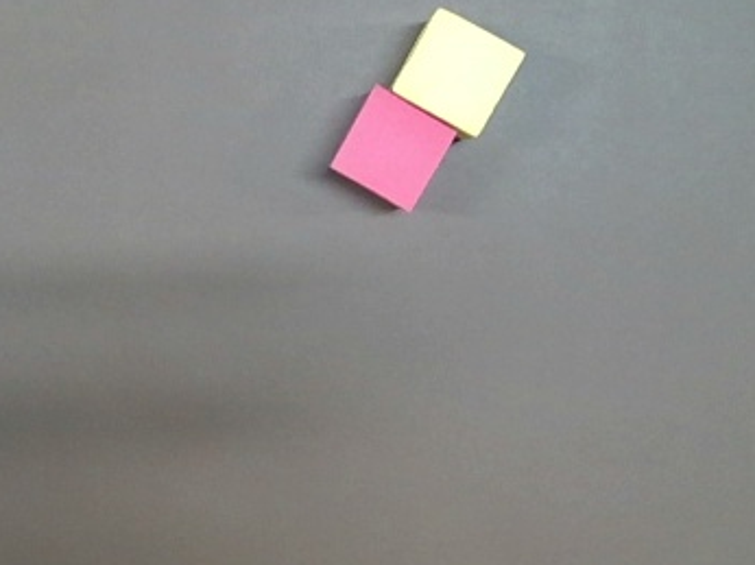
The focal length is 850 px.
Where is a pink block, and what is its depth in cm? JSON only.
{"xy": [393, 147], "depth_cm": 53.7}
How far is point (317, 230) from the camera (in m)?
0.606
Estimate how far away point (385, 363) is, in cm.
62.2
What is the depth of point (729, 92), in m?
0.573
